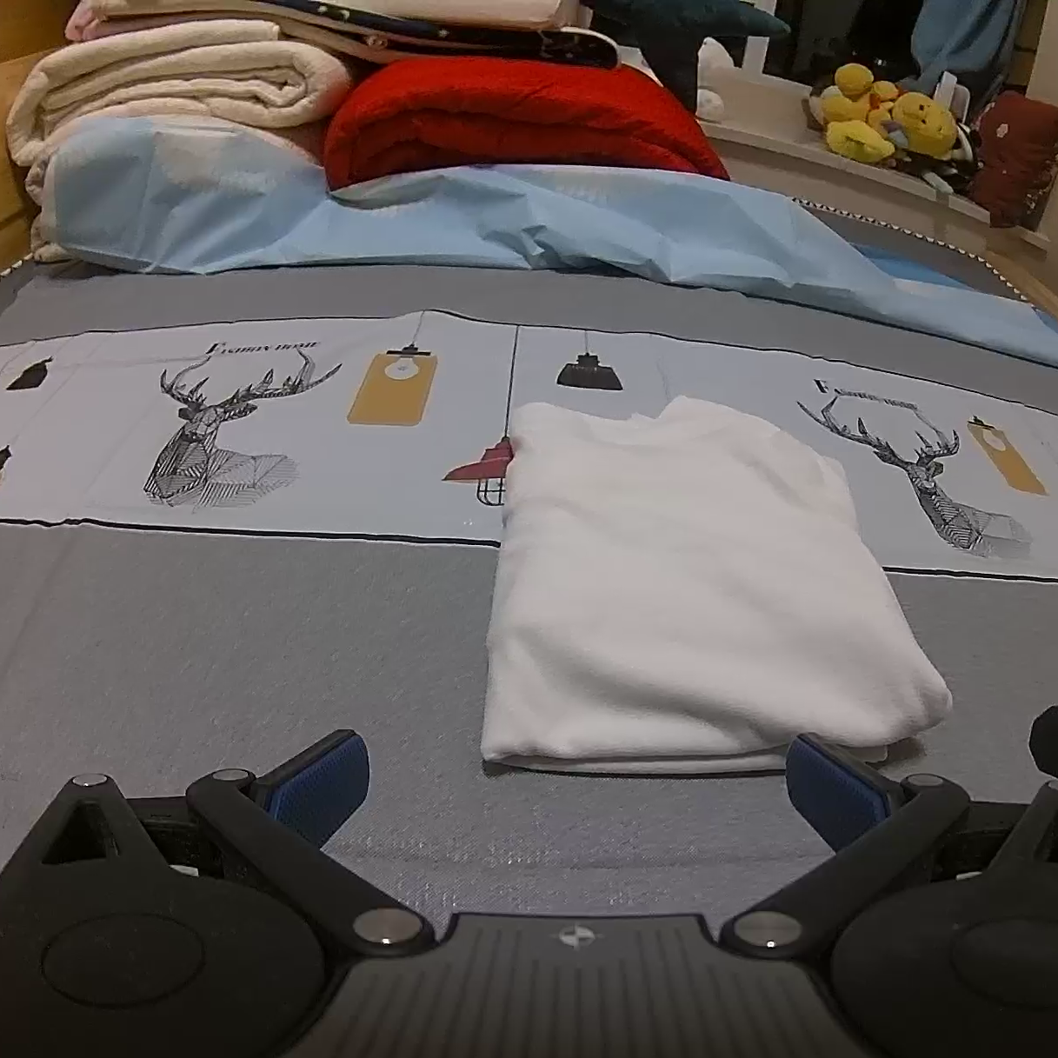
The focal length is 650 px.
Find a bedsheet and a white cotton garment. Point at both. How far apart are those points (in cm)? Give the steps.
Bedsheet: at (148, 657), depth ~ 30.5 cm
White cotton garment: at (694, 606), depth ~ 31.6 cm
Offset across the image ~ 30.1 cm
Depth offset = 31.6 - 30.5 = 1.1 cm
Straight-line distance = sqrt(offset across the image**2 + depth offset**2) = sqrt(30.1**2 + 1.1**2) = 30.1 cm
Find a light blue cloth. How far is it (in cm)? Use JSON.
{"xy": [138, 194], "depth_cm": 59.1}
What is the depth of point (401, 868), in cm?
25.6
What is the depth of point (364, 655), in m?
0.33
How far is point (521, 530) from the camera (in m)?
0.35
